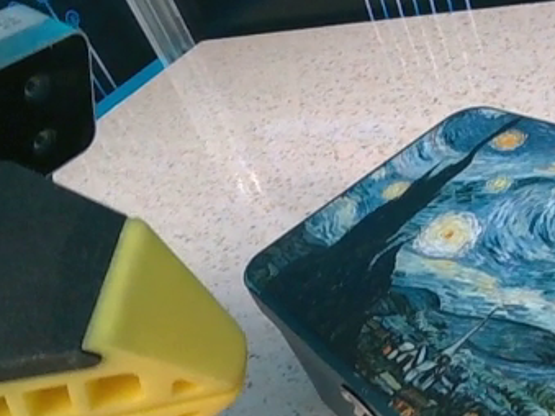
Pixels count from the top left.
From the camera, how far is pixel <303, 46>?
Roughly 66.4 centimeters.
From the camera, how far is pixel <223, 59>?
Roughly 73.9 centimeters.
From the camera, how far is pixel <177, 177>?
Roughly 53.3 centimeters.
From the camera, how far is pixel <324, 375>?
Roughly 21.4 centimeters.
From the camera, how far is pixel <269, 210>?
Roughly 43.1 centimeters.
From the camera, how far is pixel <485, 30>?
Roughly 52.0 centimeters.
